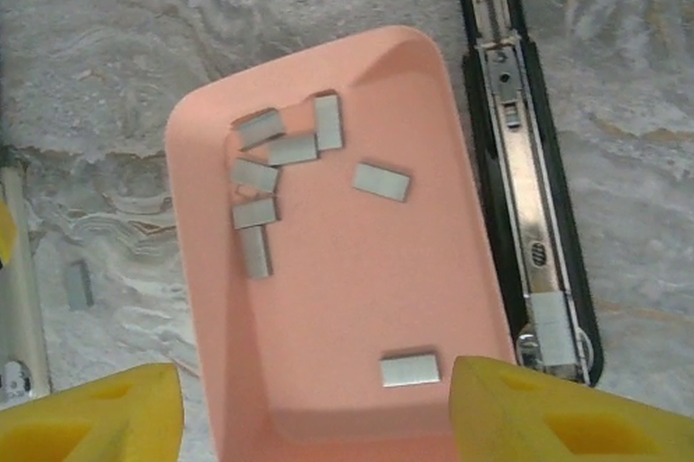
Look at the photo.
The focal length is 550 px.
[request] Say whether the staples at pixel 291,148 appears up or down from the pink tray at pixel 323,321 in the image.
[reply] up
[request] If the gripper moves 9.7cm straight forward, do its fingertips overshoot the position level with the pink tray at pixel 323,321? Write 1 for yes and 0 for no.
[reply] 0
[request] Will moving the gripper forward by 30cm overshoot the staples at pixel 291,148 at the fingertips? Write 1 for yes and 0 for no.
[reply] 1
